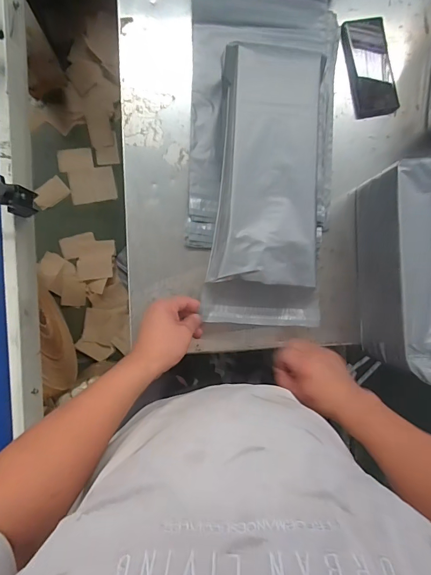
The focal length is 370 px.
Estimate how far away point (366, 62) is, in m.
0.650
